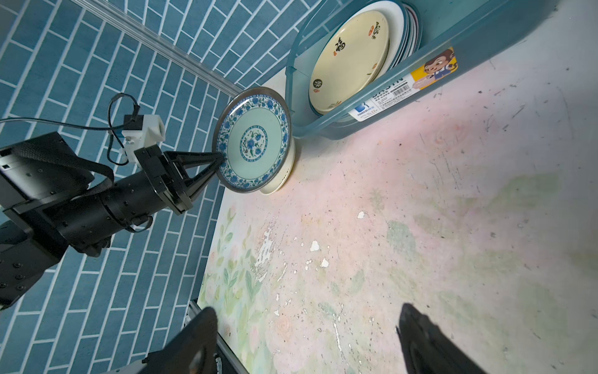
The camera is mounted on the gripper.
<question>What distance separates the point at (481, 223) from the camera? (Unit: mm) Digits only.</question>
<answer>208</answer>
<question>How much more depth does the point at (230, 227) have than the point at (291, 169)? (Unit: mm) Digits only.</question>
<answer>158</answer>
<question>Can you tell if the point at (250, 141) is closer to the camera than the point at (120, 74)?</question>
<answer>Yes</answer>
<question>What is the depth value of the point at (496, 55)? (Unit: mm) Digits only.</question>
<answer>233</answer>
